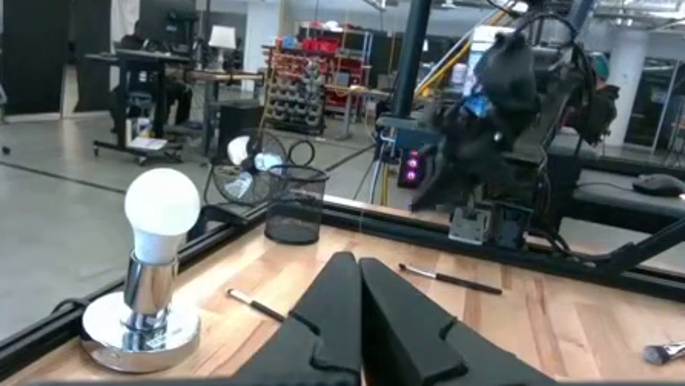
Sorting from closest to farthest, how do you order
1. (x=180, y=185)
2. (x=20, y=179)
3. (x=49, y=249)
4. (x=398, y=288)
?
(x=398, y=288) < (x=180, y=185) < (x=49, y=249) < (x=20, y=179)

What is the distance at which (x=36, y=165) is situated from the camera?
2.80 m

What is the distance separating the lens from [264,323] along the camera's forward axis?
0.40m

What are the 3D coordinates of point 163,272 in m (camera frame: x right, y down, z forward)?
(-0.140, 0.062, 0.381)

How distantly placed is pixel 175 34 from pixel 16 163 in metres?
1.47

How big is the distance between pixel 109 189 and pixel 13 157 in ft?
2.53

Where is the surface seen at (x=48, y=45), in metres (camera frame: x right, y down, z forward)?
(-2.299, -1.151, 3.739)

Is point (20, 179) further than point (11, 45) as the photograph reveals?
No

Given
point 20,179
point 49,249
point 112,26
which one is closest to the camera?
point 49,249

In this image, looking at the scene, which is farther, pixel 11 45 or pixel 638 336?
pixel 11 45

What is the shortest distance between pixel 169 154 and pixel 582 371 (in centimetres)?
318.1

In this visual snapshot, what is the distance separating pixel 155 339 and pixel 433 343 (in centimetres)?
34.2

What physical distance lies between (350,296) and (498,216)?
0.58m

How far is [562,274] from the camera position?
0.58 meters

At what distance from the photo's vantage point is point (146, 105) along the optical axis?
11.263 ft

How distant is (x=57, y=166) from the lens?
2814 mm

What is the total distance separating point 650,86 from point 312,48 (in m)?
2.41

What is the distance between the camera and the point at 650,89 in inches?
137.04

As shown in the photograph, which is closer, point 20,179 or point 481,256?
point 481,256

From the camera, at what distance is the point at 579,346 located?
0.44 m

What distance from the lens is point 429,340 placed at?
6.9cm

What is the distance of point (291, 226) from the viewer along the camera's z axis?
0.57m

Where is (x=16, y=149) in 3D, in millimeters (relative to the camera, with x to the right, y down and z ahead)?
(-2023, -266, 2960)
